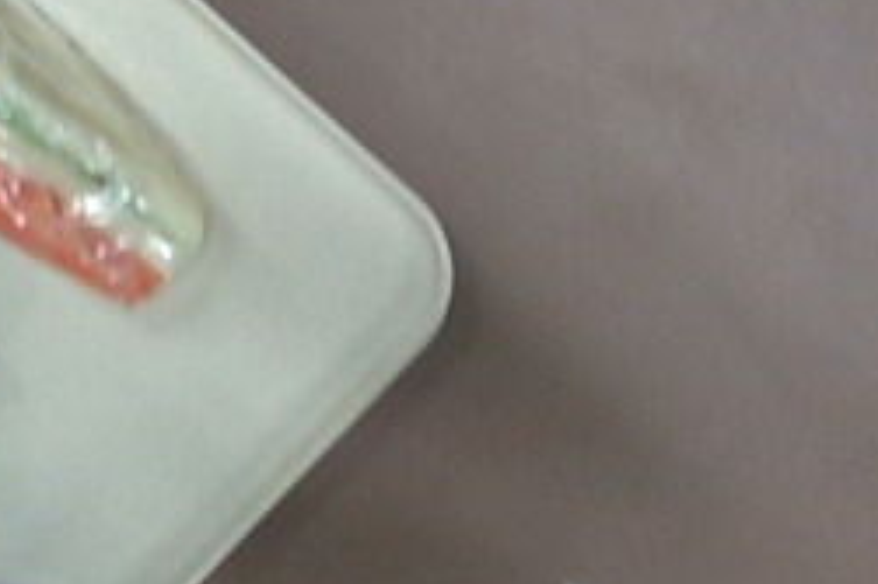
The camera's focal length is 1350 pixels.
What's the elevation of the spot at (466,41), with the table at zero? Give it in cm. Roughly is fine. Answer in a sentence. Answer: Measured up from the table, the spot at (466,41) is at 0 centimeters.
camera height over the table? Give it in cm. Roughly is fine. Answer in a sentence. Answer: The lens's height over the table is 47 centimeters.
